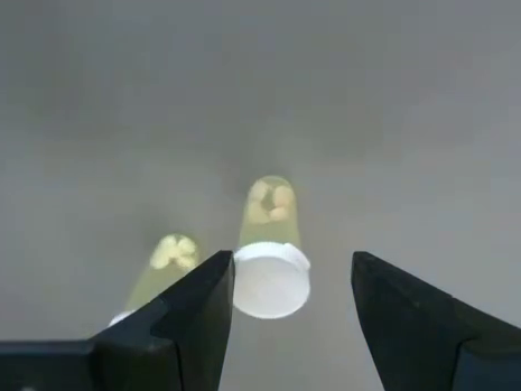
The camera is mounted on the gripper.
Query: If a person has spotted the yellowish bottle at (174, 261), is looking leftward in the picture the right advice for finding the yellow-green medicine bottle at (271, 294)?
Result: No.
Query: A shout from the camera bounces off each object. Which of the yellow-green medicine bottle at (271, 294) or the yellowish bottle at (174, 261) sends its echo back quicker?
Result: The yellow-green medicine bottle.
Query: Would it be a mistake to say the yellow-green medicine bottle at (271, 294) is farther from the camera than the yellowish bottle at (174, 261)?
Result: Yes.
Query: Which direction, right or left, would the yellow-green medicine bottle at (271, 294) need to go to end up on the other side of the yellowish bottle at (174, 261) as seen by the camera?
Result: Left.
